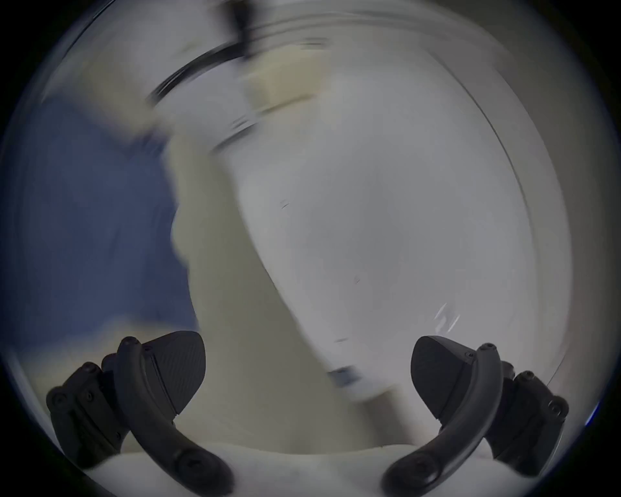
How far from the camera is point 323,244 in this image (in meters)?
1.138

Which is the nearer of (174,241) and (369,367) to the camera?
(174,241)

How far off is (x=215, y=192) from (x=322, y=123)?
88.2 cm

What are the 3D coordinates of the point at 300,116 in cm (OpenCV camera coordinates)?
(-7.8, -97.0, 111.3)

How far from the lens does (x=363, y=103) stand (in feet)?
3.568

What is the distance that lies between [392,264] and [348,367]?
2.675ft

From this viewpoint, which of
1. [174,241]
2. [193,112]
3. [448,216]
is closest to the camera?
[174,241]

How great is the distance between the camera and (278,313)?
0.922 metres

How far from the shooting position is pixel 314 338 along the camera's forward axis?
45.48 inches

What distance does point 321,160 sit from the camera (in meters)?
1.120

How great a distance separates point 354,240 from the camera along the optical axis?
3.708 feet

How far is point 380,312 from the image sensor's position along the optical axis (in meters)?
1.138

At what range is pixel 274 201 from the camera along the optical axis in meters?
1.139

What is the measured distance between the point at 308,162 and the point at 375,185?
470mm

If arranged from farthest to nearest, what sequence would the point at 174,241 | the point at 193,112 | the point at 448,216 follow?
the point at 448,216, the point at 193,112, the point at 174,241

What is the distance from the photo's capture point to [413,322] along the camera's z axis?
3.709ft

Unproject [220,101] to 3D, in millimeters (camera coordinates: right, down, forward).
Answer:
(-496, -808, 703)

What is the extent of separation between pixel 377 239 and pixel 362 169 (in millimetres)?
474

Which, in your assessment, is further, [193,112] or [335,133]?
[335,133]

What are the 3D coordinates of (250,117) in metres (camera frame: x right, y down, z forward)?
(-0.400, -0.866, 0.965)

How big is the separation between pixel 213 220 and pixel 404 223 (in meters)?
1.111

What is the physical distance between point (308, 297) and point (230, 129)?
122.7cm

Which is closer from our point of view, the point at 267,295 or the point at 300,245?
the point at 267,295
